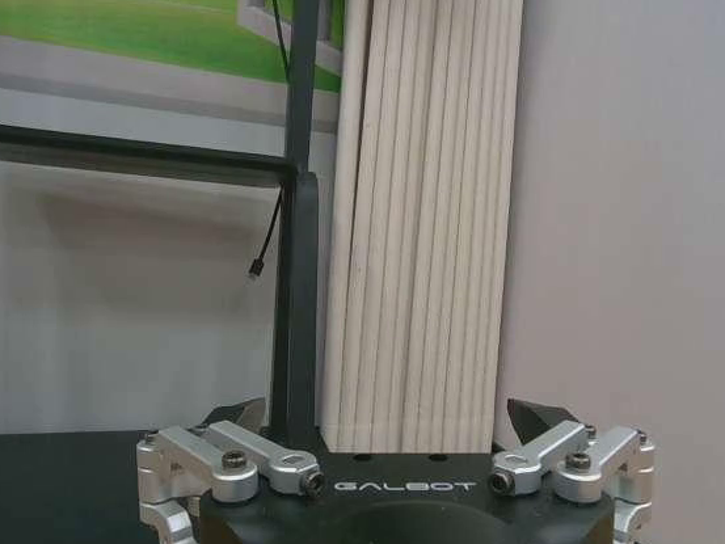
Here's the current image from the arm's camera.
**Question:** how far away is the surface at <240, 12> from the camera in this shot
(Unit: m)
**Answer:** 1.01 m

**Question:** Does the surface at <355, 41> sit beyond the 0.4 m mark from the camera?
**Answer:** Yes

**Question:** Tell me the distance from the viewpoint to the surface at <382, 323>. (Unit: m)
**Answer:** 1.00 m

**Question:** Compute the depth of the surface at <577, 108> in camera coordinates. (Unit: m)
**Answer:** 0.95 m

**Question:** Which of the two, the surface at <19, 51> or the surface at <509, 38>, is further from the camera?
**Answer:** The surface at <509, 38>

**Question:** Tell me how far it is between the surface at <19, 51> and the surface at <240, 12>. (Unit: m)
**Answer:** 0.39 m

**Question:** the depth at the surface at <243, 239>, in m?
**Answer:** 1.05 m

**Question:** How far off is the surface at <382, 323> from the surface at <509, 38>, in m?
**Answer:** 0.63 m

